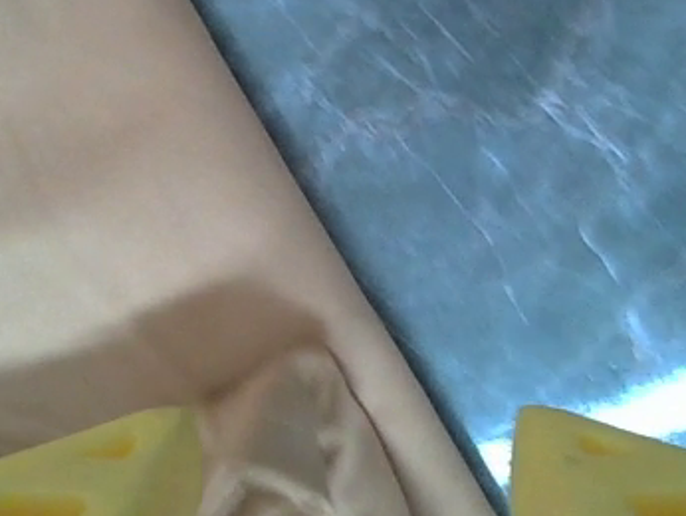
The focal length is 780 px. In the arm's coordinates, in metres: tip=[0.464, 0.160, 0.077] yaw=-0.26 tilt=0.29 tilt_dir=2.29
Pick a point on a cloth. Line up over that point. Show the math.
Cloth: pixel (12, 223)
Where the gripper would land: (426, 255)
Error right in the image ~ -0.086 m
Error up in the image ~ 0.000 m
Image right, in the arm's axes = (cos(yaw), sin(yaw)) = (cos(-0.26), sin(-0.26)) = (0.966, -0.257)
Image up, in the arm's axes = (-sin(yaw), cos(yaw)) = (0.257, 0.966)
Move = error right * image right + error up * image up = -0.086 * (0.966, -0.257) + 0.000 * (0.257, 0.966) = (-0.083, 0.022) m
New position = tip + move = (0.464, 0.160) + (-0.083, 0.022) = (0.381, 0.182) m
Distance to move = sqrt((-0.083)**2 + 0.022**2) = 0.086 m
Lined up before moving (within 0.02 m)? 0.086 >= 0.02, so no
